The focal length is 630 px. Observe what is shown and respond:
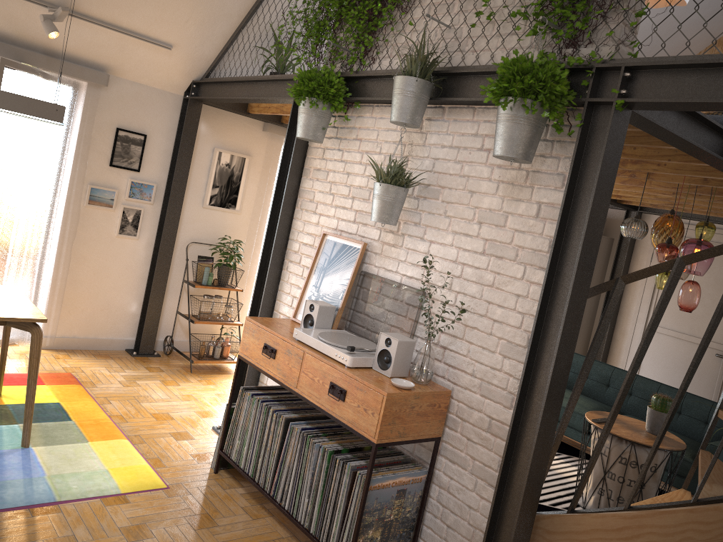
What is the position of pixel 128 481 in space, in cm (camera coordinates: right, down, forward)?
(-126, 114, 347)

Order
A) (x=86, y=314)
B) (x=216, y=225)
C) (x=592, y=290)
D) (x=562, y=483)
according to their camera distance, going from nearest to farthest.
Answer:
(x=592, y=290) → (x=562, y=483) → (x=86, y=314) → (x=216, y=225)

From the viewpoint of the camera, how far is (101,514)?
123 inches

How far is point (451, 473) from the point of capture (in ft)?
10.0

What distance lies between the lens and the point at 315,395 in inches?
124

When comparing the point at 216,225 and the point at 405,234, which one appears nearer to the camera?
the point at 405,234

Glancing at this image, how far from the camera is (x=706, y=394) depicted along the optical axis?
6624 mm

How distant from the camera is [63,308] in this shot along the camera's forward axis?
5402 millimetres

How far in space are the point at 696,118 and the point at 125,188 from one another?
14.5 feet

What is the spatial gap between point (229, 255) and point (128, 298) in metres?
0.98

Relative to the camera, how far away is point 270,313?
14.2 feet

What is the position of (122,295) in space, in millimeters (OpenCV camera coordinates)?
(-2148, 223, 5703)

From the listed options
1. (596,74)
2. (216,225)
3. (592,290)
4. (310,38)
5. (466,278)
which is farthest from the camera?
(216,225)

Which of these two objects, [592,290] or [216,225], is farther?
[216,225]

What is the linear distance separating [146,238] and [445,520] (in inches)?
151

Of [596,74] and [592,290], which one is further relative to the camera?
[592,290]

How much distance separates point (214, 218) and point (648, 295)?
15.8 ft

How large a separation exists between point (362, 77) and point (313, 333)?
1.55 meters

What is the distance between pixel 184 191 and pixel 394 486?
3.64 m

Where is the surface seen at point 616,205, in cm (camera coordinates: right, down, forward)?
(283, -73, 700)

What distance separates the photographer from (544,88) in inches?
102

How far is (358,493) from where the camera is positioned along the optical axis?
2.88 metres

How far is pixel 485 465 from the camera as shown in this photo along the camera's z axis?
2.91m
